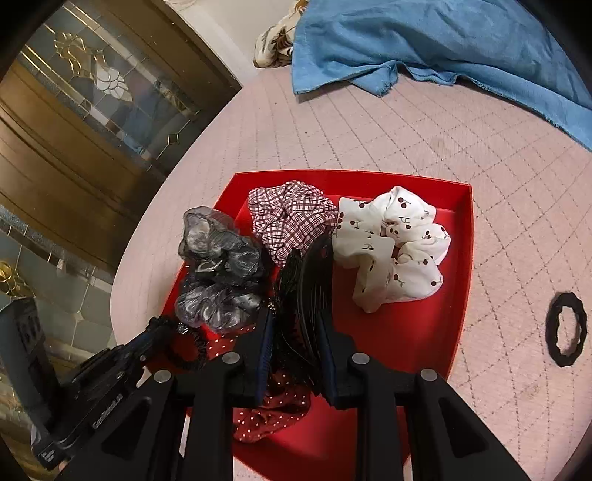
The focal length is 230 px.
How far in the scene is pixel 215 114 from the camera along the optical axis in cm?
82.4

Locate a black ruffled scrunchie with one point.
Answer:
[554,330]

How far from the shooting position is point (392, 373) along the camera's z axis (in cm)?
6.8

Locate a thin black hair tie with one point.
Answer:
(187, 346)

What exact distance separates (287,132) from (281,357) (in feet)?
0.999

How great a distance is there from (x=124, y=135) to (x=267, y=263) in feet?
2.794

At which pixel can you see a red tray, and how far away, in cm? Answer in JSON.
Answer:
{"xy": [467, 259], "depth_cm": 10.9}

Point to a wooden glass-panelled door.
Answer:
[93,111]

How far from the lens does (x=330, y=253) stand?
0.139 m

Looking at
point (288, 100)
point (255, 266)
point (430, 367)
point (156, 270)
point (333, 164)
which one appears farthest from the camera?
point (288, 100)

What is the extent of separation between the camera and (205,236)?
0.170 meters

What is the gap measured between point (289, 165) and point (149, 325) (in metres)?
0.237

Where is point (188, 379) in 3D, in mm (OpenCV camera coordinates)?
(-38, 45, 68)

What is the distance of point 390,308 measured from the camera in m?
0.144

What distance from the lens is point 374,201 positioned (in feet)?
0.483

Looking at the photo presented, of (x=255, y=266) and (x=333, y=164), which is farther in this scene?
(x=333, y=164)

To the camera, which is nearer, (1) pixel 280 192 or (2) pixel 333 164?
(1) pixel 280 192

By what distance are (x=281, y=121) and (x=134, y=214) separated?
71.7 cm

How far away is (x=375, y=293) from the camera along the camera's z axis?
0.128 m

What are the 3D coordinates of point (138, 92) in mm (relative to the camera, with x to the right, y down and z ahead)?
(-579, -619, 542)

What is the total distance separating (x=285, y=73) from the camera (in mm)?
418
